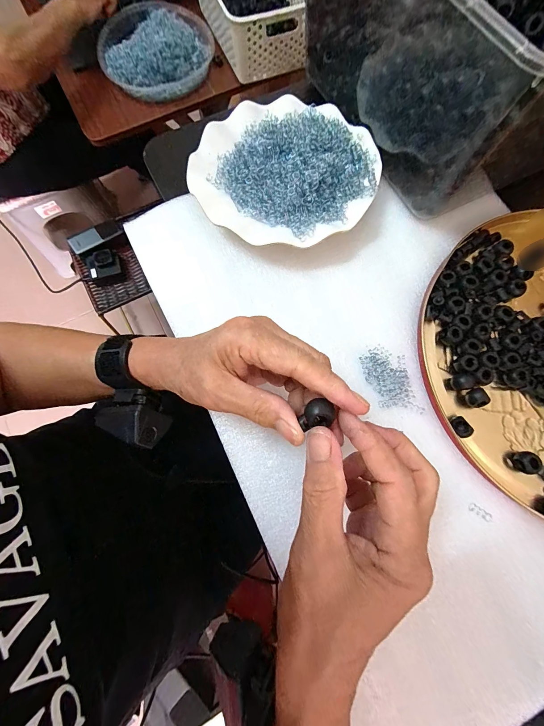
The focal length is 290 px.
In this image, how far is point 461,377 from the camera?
25.2 centimetres

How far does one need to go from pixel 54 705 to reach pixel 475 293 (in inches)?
15.97

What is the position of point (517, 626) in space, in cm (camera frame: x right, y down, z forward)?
(18.4, 19.7, 21.9)

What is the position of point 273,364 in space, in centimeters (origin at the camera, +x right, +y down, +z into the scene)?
(0.1, 0.1, 17.0)

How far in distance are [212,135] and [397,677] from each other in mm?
504

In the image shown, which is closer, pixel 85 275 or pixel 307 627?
pixel 307 627

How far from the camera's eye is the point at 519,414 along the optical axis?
256 millimetres

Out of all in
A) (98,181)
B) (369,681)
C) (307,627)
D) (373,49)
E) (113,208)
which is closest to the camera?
(307,627)

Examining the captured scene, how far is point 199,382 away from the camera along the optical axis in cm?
18.6

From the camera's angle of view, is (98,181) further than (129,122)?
Yes

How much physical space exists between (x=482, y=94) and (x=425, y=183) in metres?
0.078

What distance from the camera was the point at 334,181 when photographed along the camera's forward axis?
28.3 cm

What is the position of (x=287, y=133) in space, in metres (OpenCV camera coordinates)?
(0.016, -0.235, 0.301)

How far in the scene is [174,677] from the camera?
0.523 meters

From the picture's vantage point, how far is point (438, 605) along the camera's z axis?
22.5cm

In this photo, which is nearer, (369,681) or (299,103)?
(369,681)

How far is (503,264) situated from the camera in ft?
0.922

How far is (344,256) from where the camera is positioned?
0.969 feet

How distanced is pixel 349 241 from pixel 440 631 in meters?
0.339

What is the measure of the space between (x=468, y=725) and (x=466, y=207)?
43.5 cm

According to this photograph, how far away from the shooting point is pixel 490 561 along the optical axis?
228 millimetres

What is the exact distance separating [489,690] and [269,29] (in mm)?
967

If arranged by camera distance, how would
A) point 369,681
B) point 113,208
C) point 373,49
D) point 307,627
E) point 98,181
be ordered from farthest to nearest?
point 113,208
point 98,181
point 373,49
point 369,681
point 307,627
